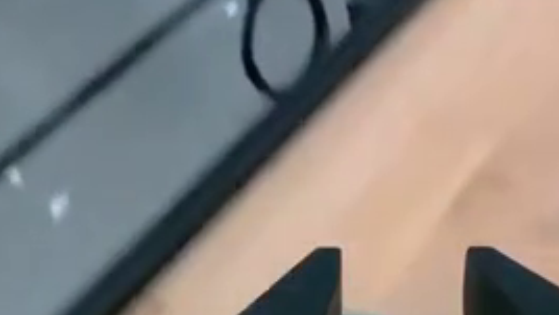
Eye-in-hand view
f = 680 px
Tell me: the spot at pixel (428,278) or the spot at pixel (80,161), which is nearer the camera? The spot at pixel (428,278).
Let me know the depth of the spot at pixel (288,57). I need it in meters. 1.68 meters.
Of the two, the spot at pixel (501,140) and the spot at pixel (163,115), which one is farther back? The spot at pixel (163,115).
For this image, is the spot at pixel (65,138) less than 1 meter away from the camera? Write 1 for yes and 0 for no. 0
The spot at pixel (65,138) from the spot at pixel (80,161), distance (meters)? 0.10 meters.
